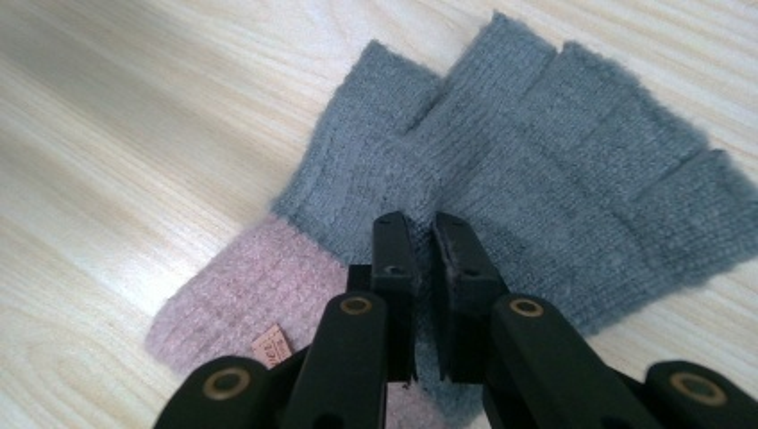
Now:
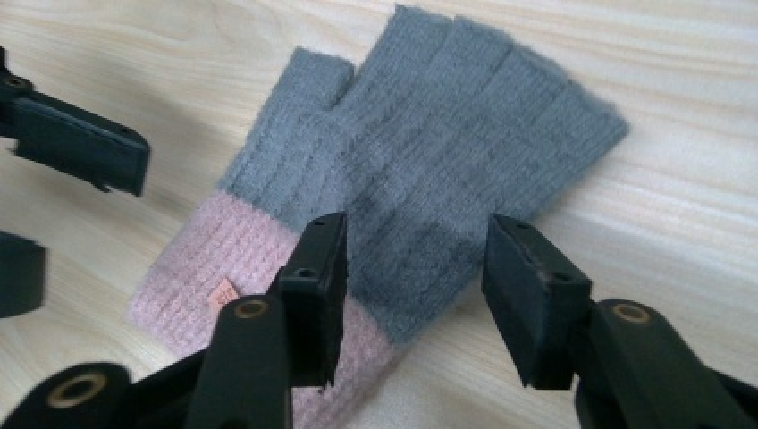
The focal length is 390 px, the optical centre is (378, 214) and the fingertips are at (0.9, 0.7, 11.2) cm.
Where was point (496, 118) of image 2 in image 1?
[589, 184]
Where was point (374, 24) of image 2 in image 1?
[443, 31]
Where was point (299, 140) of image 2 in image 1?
[367, 171]
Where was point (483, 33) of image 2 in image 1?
[598, 66]
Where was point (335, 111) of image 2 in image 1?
[410, 137]
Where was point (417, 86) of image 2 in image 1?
[503, 127]
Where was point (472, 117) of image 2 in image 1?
[560, 178]
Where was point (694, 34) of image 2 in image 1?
out of view
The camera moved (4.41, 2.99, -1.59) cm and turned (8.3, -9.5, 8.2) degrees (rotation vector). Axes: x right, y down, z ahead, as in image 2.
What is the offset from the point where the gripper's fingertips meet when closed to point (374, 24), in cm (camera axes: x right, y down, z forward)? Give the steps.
In image 1: (443, 31)
Lens distortion: small
With the camera's turn undone = (443, 31) rotated by (-8.3, 9.5, -8.2) degrees = (483, 79)
Disparity in x = 483 - 374 = 109 px
Pixels from centre = 483 - 378 = 105 px
Depth = (focal length * move right - pixels from centre * move ahead) / disparity = (390 * 4.41 - 105 * (-1.59)) / 109 = (1719.9 - (-166.95)) / 109 = 1886.85 / 109 = 17.3 cm
Right of the camera = (x - centre x) * depth / focal length = (374 - 378) * 17.3 / 390 = -0.2 cm
Down from the camera = (y - centre y) * depth / focal length = (24 - 214) * 17.3 / 390 = -8.4 cm
From the fingertips = (right, down, depth) - fingertips = (-0.2, -8.4, 17.3) - (0.9, 0.7, 11.2) = (-1.1, -9.1, 6.1) cm
Is that point where the fingertips would close? no
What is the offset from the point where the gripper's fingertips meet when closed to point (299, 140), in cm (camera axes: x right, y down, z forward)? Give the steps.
In image 1: (367, 171)
Lens distortion: small
With the camera's turn undone = (367, 171) rotated by (-8.3, 9.5, -8.2) degrees = (430, 225)
Disparity in x = 430 - 299 = 131 px
Pixels from centre = 430 - 378 = 52 px
Depth = (focal length * move right - pixels from centre * move ahead) / disparity = (390 * 4.41 - 52 * (-1.59)) / 131 = (1719.9 - (-82.68)) / 131 = 1802.58 / 131 = 13.8 cm
Right of the camera = (x - centre x) * depth / focal length = (299 - 378) * 13.8 / 390 = -2.8 cm
Down from the camera = (y - centre y) * depth / focal length = (140 - 214) * 13.8 / 390 = -2.6 cm
From the fingertips = (right, down, depth) - fingertips = (-2.8, -2.6, 13.8) - (0.9, 0.7, 11.2) = (-3.7, -3.3, 2.6) cm
Is that point where the fingertips would close? no
